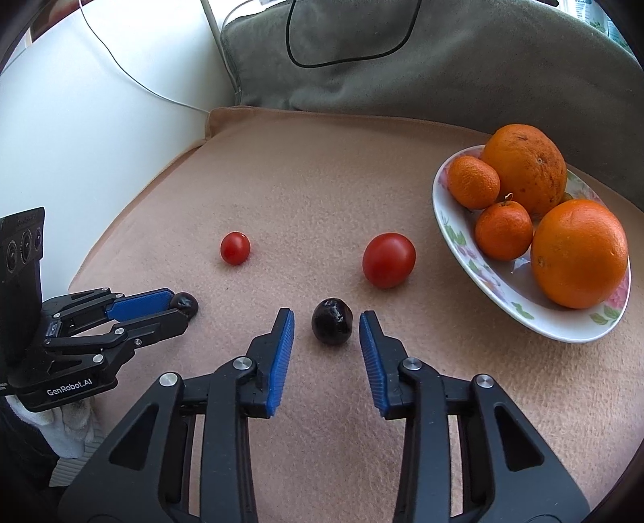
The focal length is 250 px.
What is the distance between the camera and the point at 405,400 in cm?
6.3

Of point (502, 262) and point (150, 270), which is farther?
point (150, 270)

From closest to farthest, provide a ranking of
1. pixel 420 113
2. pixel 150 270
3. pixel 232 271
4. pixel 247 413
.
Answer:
pixel 247 413
pixel 232 271
pixel 150 270
pixel 420 113

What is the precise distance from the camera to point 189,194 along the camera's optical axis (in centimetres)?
27.5

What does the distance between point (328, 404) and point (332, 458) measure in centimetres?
3.0

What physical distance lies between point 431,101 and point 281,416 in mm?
297

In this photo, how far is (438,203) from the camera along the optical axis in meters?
0.14

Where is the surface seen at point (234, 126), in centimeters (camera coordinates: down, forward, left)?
(-22.1, 36.9, 15.7)

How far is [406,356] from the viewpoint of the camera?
0.276ft

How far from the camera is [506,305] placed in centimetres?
9.3

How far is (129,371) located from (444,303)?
240 millimetres

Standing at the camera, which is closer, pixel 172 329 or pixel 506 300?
pixel 506 300

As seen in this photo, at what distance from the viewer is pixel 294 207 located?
213 mm

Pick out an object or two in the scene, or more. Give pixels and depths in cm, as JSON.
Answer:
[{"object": "flowered plate", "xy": [455, 241], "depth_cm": 12.3}]

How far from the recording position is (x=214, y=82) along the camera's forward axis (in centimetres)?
34.1

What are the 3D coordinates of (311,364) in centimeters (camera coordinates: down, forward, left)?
(6.1, 12.7, 0.7)

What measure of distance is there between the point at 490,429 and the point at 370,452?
0.07m

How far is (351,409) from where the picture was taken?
106mm
